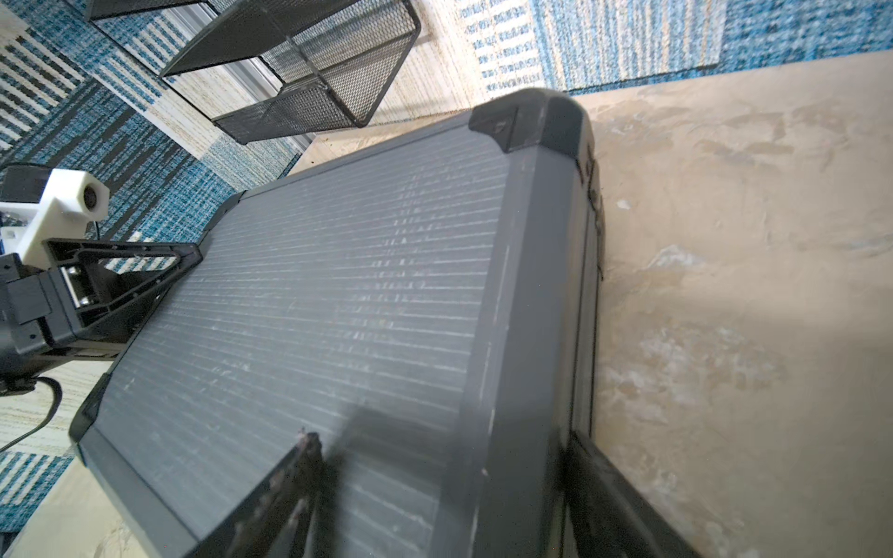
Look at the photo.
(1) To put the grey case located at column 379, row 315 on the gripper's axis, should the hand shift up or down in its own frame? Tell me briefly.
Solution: Move the gripper up.
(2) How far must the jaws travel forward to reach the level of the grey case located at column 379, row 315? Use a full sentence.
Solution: The approach depth from the fingertips to the grey case located at column 379, row 315 is about 37 millimeters.
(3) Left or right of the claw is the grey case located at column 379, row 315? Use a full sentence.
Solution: Aligning the TCP with the grey case located at column 379, row 315 requires a shift to the left.
